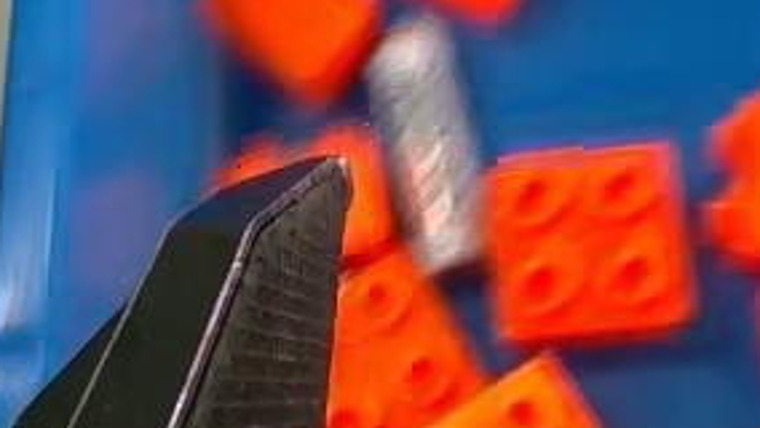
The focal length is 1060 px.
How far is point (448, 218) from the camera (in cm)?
18.5
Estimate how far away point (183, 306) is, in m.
0.070
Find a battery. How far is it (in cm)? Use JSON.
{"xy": [424, 124], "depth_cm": 19.3}
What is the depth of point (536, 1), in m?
0.207
